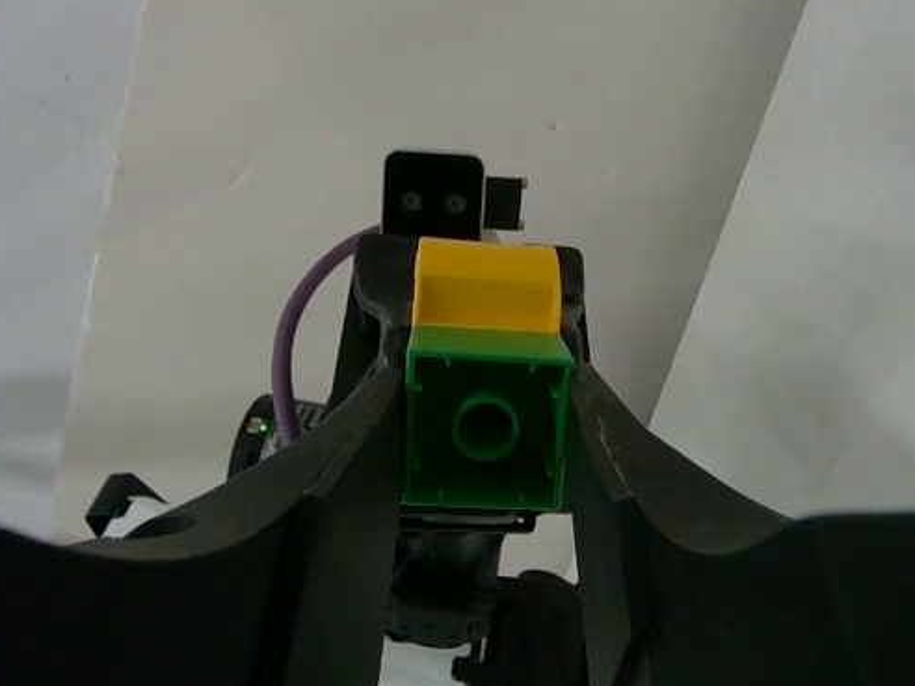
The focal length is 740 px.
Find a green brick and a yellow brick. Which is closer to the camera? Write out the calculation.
Green brick: pixel (488, 391), depth ≈ 13.6 cm
Yellow brick: pixel (471, 283), depth ≈ 15.8 cm
Comparison: 13.6 < 15.8
Answer: green brick
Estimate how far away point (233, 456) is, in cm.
31.1
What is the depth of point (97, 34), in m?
0.691
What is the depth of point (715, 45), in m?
0.678
